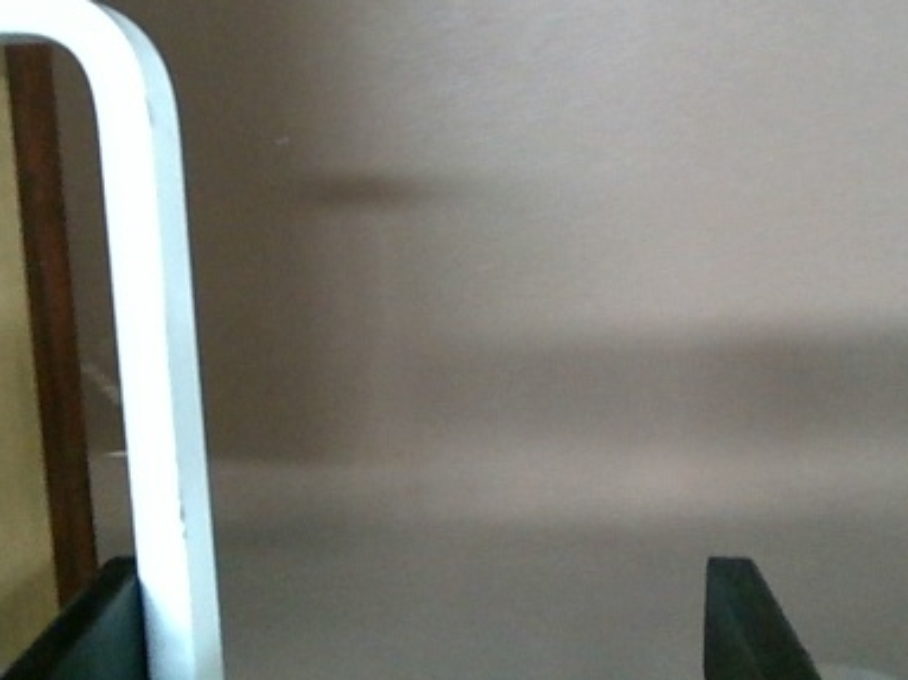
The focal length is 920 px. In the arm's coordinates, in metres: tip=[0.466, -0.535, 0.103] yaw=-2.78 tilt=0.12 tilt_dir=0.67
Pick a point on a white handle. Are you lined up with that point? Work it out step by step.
White handle: pixel (117, 55)
Going straight down, the gripper lands at: (504, 394)
Offset right in the picture ≈ -0.040 m
Offset up in the picture ≈ 0.092 m
Picture right, in the arm's axes = (cos(yaw), sin(yaw)) = (cos(-2.78), sin(-2.78)) = (-0.935, -0.354)
Picture up, in the arm's axes = (-sin(yaw), cos(yaw)) = (0.354, -0.935)
Move = offset right × picture right + offset up × picture up = -0.040 × (-0.935, -0.354) + 0.092 × (0.354, -0.935) = (0.070, -0.072) m
Goal = tip + move = (0.466, -0.535) + (0.070, -0.072) = (0.536, -0.607) m
Length of the move = √(0.070² + (-0.072)²) = 0.100 m
Lined up (within 0.02 m)? 0.100 ≥ 0.02, so no
